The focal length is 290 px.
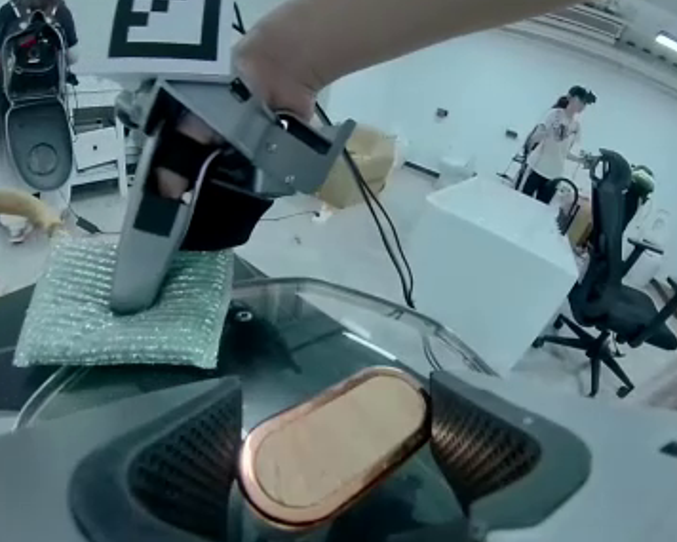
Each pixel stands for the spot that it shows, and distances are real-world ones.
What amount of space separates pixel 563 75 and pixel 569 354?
3876mm

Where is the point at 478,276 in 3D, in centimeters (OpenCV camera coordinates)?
(64.4, 3.5, 124.9)

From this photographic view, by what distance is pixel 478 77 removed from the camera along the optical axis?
11.568 ft

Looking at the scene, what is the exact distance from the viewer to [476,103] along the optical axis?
3717mm

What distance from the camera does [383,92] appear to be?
14.141 ft

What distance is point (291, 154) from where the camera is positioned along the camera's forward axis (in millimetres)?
157

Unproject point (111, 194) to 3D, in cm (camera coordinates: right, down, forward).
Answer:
(-168.8, -52.8, 174.0)

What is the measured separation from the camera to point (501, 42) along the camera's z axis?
3119 mm

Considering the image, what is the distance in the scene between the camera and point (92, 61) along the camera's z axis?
0.083 meters

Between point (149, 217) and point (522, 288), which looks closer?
point (149, 217)

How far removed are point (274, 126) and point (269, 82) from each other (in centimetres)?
3.2

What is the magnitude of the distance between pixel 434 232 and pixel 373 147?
4.818 ft

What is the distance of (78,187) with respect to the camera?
5.580ft

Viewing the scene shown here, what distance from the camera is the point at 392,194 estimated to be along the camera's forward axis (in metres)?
3.107

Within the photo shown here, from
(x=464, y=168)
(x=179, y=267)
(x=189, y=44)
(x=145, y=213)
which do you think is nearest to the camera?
(x=189, y=44)

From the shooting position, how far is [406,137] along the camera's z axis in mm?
4575

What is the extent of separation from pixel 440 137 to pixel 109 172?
14.738 feet

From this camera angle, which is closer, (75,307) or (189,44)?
(189,44)

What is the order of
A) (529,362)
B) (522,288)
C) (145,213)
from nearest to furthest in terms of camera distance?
(145,213)
(522,288)
(529,362)

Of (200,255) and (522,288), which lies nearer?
(200,255)

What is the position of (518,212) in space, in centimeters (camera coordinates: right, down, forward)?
(109.1, -33.9, 154.4)

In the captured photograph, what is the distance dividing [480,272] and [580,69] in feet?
13.518

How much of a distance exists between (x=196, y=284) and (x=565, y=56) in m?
5.092
